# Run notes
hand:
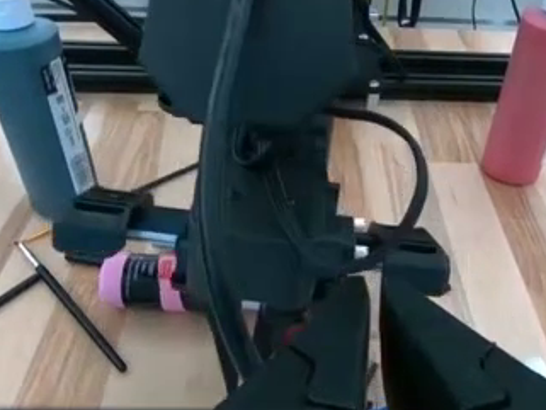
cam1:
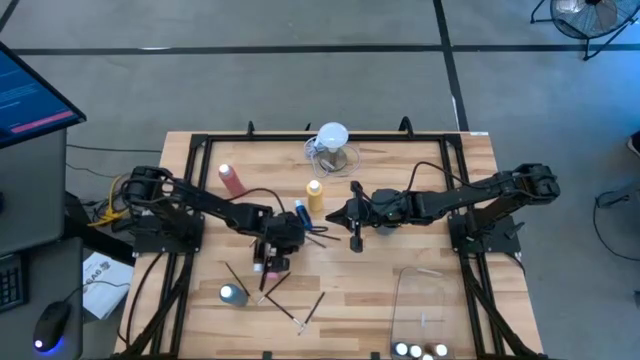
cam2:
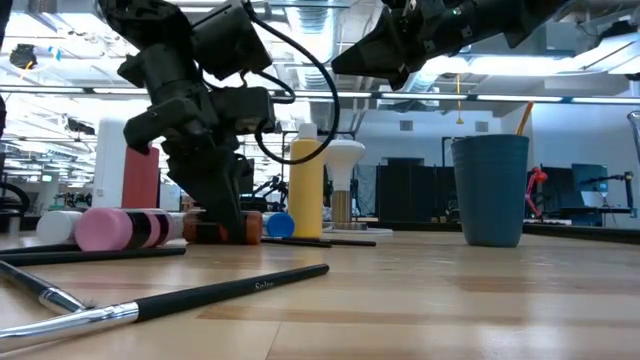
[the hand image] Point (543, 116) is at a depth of 40.3 cm.
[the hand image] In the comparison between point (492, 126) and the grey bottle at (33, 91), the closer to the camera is the grey bottle at (33, 91).
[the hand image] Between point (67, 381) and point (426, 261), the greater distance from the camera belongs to point (67, 381).
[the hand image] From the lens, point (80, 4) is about 49.8 cm away.
